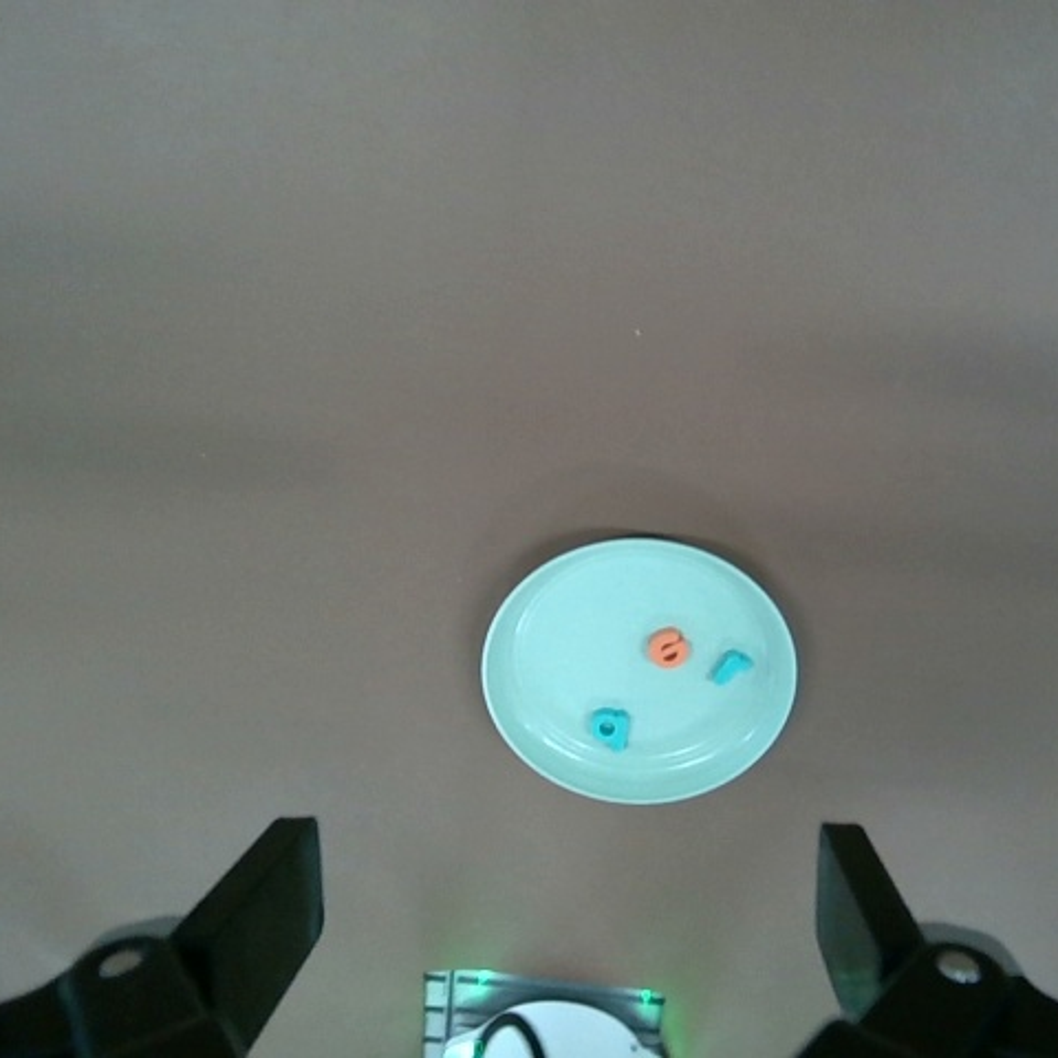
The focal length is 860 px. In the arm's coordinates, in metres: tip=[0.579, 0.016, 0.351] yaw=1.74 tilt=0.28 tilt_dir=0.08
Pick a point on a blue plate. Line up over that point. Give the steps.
Blue plate: at (624, 728)
Where the gripper would land: (622, 399)
Error right in the picture ≈ -0.001 m
Error up in the picture ≈ -0.223 m
Picture right, in the arm's axes = (cos(yaw), sin(yaw)) = (cos(1.74), sin(1.74)) = (-0.168, 0.986)
Picture up, in the arm's axes = (-sin(yaw), cos(yaw)) = (-0.986, -0.168)
Move = error right × picture right + error up × picture up = -0.001 × (-0.168, 0.986) + (-0.223) × (-0.986, -0.168) = (0.220, 0.036) m
New position = tip + move = (0.579, 0.016) + (0.220, 0.036) = (0.799, 0.052) m
Distance to move = √(0.220² + 0.036²) = 0.223 m
Already lined up (within 0.02 m)? 0.223 ≥ 0.02, so no
